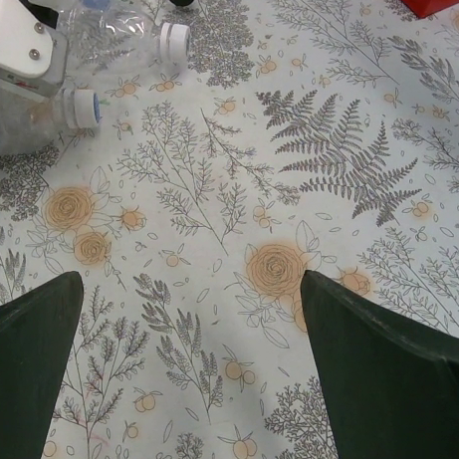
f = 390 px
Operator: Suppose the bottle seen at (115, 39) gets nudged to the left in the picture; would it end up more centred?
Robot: no
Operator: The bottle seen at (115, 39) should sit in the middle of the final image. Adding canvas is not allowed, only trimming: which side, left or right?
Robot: right
